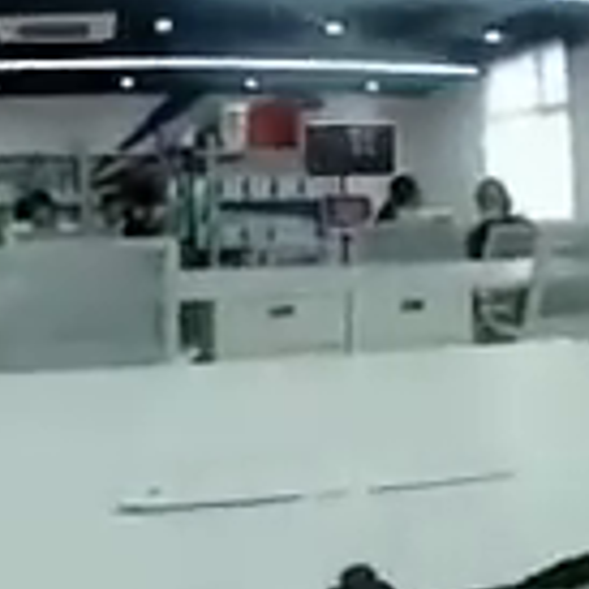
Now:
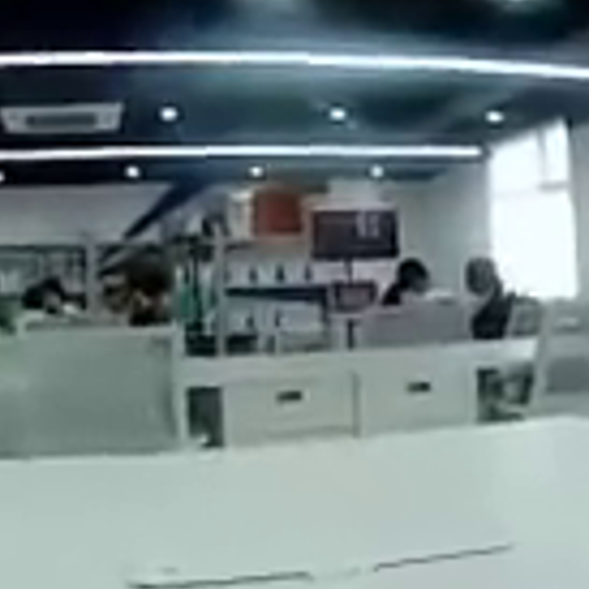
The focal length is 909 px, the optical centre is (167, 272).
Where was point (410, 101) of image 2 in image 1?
[408, 17]
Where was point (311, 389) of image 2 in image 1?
[304, 304]
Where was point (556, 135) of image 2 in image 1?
[554, 57]
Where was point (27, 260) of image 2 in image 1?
[20, 170]
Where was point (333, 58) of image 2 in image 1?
out of view
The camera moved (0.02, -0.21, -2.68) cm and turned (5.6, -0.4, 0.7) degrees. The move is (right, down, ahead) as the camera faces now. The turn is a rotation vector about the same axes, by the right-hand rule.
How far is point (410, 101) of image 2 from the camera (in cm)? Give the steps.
Same point in image 1: (408, 17)
Lens distortion: too large to triangulate
Depth ≈ 600.7 cm
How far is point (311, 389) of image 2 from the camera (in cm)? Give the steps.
Same point in image 1: (304, 304)
Lens distortion: small
With the camera's turn undone = (304, 304) rotated by (-5.6, 0.4, -0.7) degrees = (313, 392)
Shift in y = 392 − 389 = 3 px, too small to triangulate
Depth ≈ 272.7 cm
